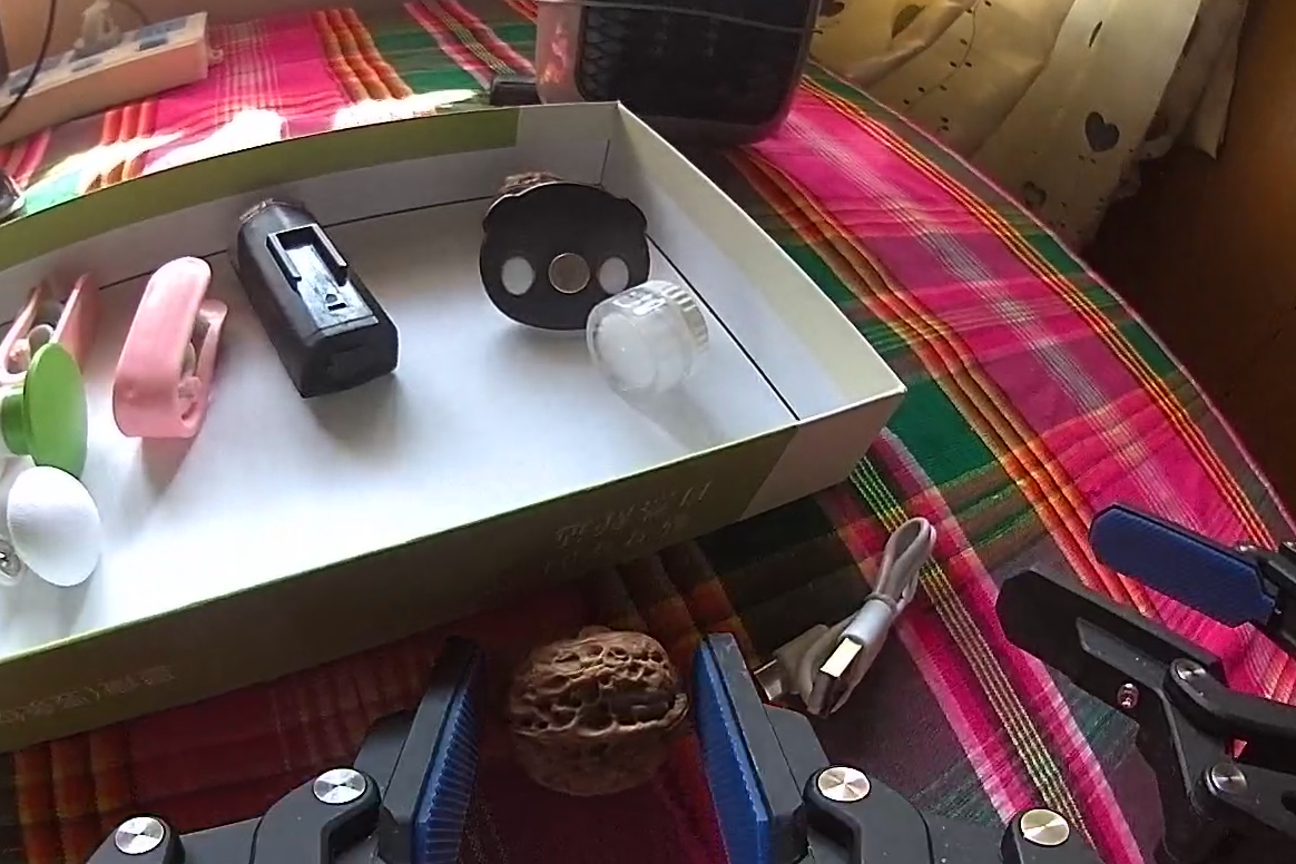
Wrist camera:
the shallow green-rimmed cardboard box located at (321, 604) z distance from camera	4 in.
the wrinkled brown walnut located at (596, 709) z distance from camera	4 in.
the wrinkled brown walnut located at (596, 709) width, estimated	1 in.
